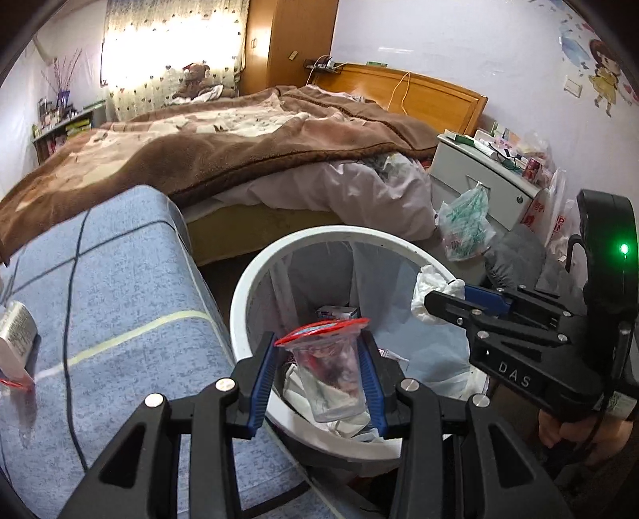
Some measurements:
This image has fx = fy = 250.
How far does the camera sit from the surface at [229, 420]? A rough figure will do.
0.06 meters
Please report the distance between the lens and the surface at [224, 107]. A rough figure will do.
1.31 meters
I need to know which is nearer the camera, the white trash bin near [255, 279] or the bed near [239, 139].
the white trash bin
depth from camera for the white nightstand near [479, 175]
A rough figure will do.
0.62 meters
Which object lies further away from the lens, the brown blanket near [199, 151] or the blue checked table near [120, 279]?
the brown blanket
